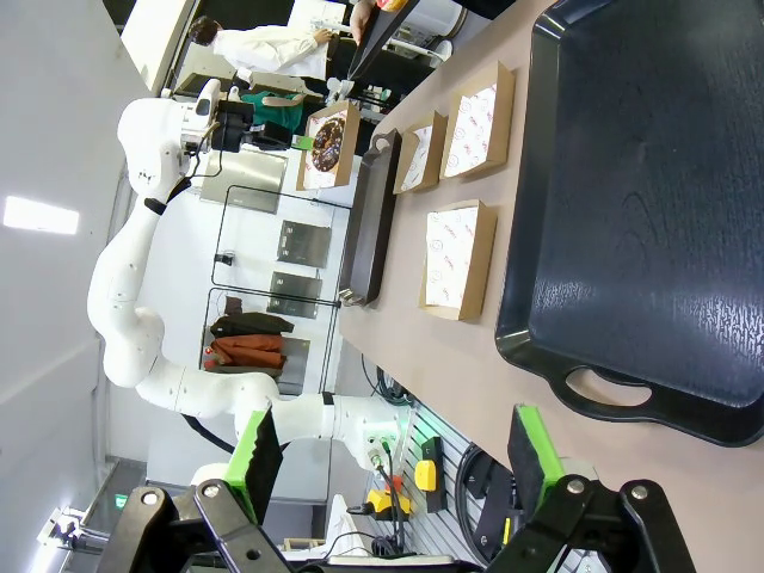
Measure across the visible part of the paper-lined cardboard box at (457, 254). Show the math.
Physical size ≈ 15.2 cm
Opposite edges: (450, 319), (464, 201)
Size in the image = √((464 - 450)² + (319 - 201)²) = 119 px
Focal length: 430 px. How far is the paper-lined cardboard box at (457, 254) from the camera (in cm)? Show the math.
Depth = focal length · physical size / size in the image = 430 · 15.2 / 119 = 54.9 cm
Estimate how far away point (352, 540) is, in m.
1.01
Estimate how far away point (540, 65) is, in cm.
40.5
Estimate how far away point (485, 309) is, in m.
0.50
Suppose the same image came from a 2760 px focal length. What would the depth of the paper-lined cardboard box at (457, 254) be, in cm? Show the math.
Depth = focal length · physical size / size in the image = 2760 · 15.2 / 119 = 352.5 cm
